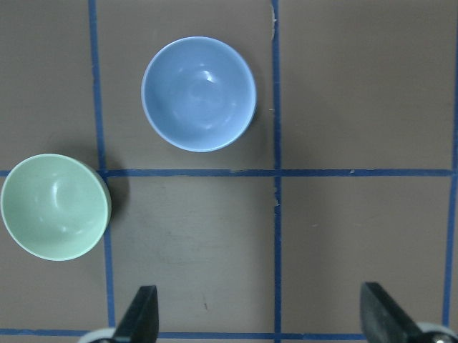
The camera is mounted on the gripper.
What's the depth to the blue bowl at (199, 87) in centimetres? Answer in JSON. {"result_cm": 43.6}
What side-to-side motion aligns the claw with the green bowl at (56, 201) in centimetres? Answer in JSON. Positive means left. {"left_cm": 25.7}
The blue bowl at (199, 87) sits on which side of the fingers, left or right? Answer in JSON. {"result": "left"}
Homework: in the wrist camera image, how far above or below the gripper axis is the blue bowl at (199, 87) in centimetres? Answer in JSON. Positive means up. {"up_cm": 13.8}
How far is the green bowl at (56, 201) beyond where the jaws currently end, along the gripper axis in centimetres? Answer in JSON. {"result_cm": 29.7}
